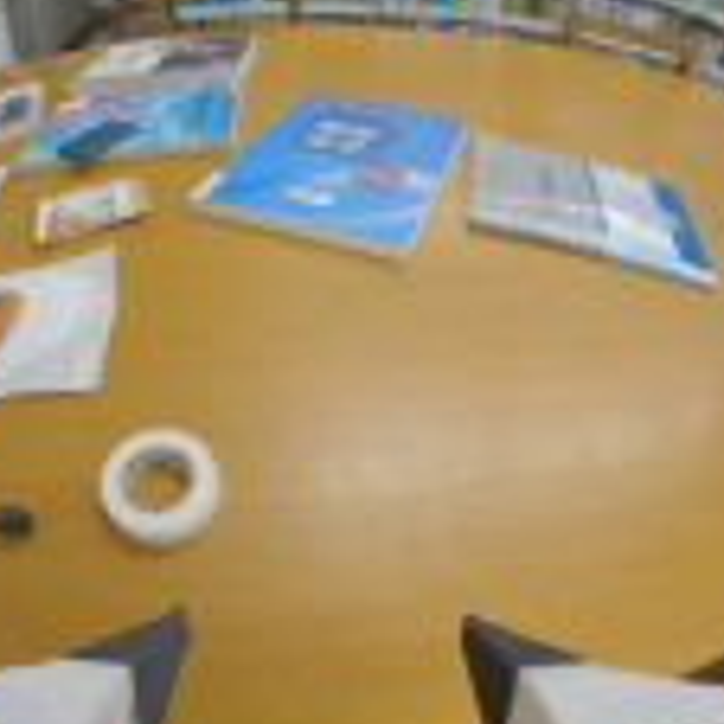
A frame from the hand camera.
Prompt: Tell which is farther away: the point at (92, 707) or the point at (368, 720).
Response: the point at (368, 720)

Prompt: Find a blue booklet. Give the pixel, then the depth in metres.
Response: (342, 169), 0.517 m

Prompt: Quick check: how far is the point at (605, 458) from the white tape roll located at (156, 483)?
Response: ~0.274 m

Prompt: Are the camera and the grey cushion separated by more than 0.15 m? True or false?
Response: grey cushion not found

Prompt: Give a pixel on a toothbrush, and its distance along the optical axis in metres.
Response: can't see any toothbrush

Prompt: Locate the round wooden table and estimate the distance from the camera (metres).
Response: (528, 413), 0.351 m

